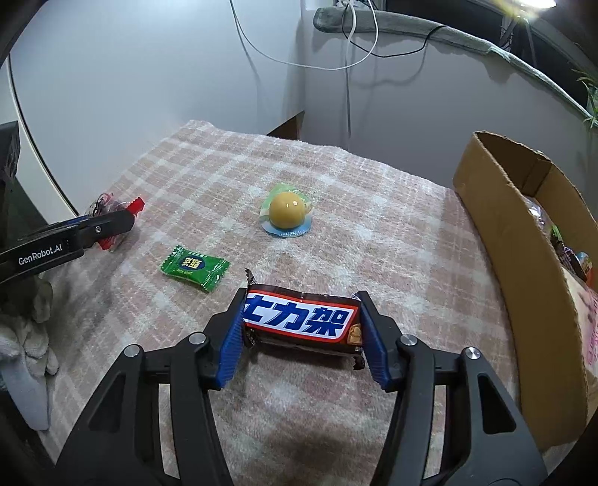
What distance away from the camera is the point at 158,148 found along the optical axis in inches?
9.90

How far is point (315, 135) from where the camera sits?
660 millimetres

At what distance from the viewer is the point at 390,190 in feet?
0.60

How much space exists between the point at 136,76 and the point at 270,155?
23.2 centimetres

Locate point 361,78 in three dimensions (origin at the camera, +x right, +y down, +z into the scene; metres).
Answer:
(0.153, -0.392, 0.462)

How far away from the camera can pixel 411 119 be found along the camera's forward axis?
0.47 meters

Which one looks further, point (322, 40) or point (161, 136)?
point (322, 40)

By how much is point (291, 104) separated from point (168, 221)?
1.683ft

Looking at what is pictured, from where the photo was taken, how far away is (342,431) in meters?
0.08

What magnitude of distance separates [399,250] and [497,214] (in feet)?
0.27

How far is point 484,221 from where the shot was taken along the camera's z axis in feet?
0.46

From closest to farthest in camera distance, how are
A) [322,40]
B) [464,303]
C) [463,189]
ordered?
1. [464,303]
2. [463,189]
3. [322,40]

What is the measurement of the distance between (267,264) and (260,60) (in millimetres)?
453

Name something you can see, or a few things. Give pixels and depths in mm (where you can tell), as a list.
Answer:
- green candy packet [194,267]: 136 mm
- open cardboard box [523,239]
- white glove [26,336]
- brown chocolate bar [301,319]: 97 mm
- yellow jelly cup [286,213]: 153 mm

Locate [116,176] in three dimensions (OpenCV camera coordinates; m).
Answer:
(-0.242, -0.079, 0.224)

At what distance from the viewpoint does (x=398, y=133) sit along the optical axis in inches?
20.48

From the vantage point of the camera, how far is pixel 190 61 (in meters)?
0.25

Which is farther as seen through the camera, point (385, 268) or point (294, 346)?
point (385, 268)
